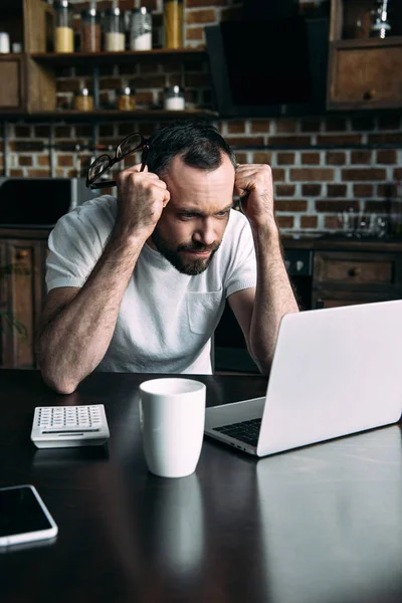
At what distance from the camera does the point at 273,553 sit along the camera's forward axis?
64cm

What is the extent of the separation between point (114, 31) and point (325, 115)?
1.14 m

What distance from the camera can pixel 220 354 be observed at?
3158 mm

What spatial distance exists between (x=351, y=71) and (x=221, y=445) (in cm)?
245

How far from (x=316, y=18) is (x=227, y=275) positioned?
1.97 m

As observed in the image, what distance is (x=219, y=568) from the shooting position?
2.02ft

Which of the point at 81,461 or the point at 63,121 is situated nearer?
the point at 81,461

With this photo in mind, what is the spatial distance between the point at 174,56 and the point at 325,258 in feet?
4.31

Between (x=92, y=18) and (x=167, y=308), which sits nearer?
(x=167, y=308)

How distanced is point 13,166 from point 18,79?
0.53 meters

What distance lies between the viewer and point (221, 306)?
5.40ft

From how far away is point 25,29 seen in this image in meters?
3.41

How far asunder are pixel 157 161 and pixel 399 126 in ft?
6.89

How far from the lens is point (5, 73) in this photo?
11.4ft

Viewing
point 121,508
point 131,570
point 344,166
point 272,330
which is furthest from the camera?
point 344,166

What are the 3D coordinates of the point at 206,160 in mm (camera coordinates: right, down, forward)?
(12, -296, 1423)

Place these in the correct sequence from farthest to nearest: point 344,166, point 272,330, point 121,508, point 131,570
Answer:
point 344,166 > point 272,330 > point 121,508 > point 131,570

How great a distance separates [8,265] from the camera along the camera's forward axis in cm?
300

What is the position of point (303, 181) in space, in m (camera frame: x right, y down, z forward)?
(0.51, -0.60, 3.36)

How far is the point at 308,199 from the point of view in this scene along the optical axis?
336 centimetres

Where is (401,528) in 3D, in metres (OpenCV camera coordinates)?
(0.21, 0.23, 0.70)

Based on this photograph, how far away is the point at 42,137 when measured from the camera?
3762mm

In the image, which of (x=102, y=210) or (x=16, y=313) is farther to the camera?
(x=16, y=313)
